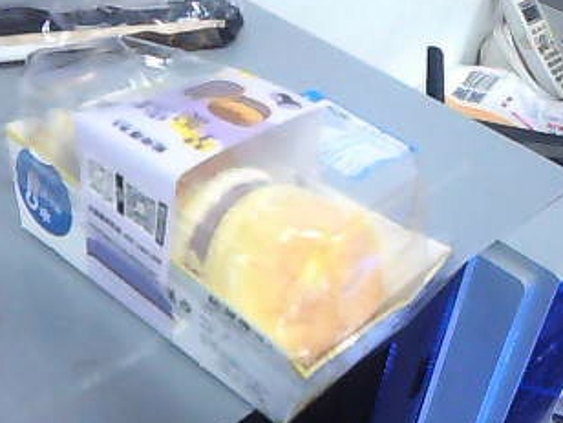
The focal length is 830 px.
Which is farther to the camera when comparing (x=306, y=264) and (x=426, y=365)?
(x=426, y=365)

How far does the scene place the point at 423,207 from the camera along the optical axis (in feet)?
1.095

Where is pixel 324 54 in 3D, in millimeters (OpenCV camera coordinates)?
(23, -83, 440)

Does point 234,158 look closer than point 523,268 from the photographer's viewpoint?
Yes

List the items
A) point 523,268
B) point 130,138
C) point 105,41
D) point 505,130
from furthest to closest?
point 505,130
point 105,41
point 523,268
point 130,138

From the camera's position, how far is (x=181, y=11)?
423 millimetres

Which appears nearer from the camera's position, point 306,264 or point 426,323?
point 306,264

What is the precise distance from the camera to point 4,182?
31.0 centimetres

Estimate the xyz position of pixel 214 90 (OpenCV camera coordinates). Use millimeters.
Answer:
(-20, -36, 249)

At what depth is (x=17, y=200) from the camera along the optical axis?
283mm

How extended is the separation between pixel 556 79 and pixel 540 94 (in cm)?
2.7

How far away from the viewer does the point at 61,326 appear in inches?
10.05

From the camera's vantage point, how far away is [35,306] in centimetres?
26.0

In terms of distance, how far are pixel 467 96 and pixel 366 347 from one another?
2.473 feet

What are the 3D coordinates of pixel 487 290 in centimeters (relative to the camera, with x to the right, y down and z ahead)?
(8.2, 3.1, 32.7)

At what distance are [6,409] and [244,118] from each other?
0.103m

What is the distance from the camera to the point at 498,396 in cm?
35.3

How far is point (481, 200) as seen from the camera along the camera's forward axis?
345 millimetres

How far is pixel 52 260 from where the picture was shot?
278mm

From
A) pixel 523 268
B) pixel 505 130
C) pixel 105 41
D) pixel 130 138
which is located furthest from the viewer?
pixel 505 130

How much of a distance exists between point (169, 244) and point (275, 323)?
0.122 ft

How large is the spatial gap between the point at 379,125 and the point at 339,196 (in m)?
0.132

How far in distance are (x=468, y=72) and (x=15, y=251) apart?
2.601 ft
